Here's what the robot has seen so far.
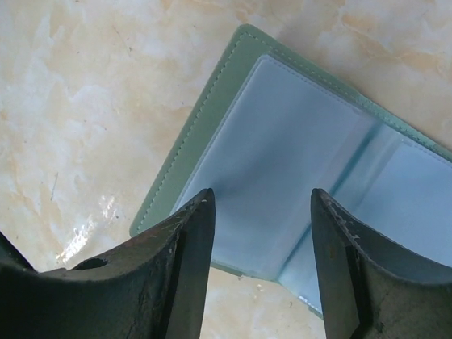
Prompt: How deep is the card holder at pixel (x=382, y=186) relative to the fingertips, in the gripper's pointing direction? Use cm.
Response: It's 0.9 cm.

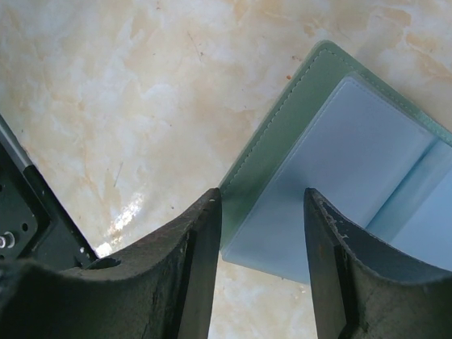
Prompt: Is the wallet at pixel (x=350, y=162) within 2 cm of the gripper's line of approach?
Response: no

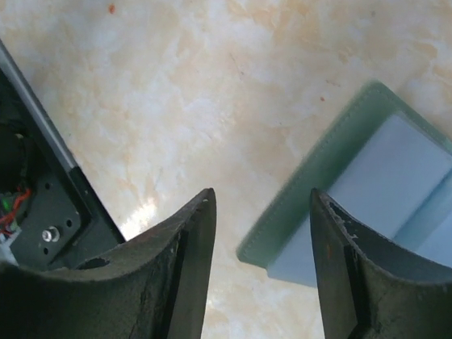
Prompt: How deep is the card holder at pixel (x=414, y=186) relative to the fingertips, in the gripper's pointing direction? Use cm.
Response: 1.6 cm in the pointing direction.

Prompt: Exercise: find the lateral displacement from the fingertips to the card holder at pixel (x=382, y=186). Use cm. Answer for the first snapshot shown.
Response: Maybe 5.4 cm to the right.

